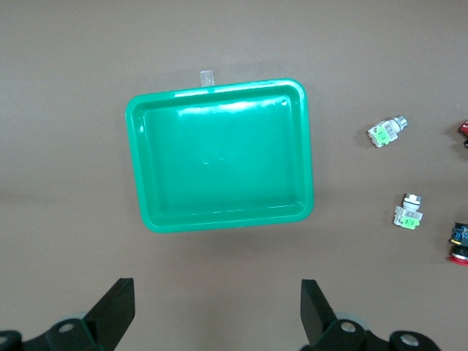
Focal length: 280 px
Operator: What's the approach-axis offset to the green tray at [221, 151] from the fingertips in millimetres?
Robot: 402
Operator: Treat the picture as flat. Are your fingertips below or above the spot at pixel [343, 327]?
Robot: above
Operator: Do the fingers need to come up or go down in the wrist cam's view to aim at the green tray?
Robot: up
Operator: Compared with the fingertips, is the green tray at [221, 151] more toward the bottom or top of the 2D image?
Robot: top
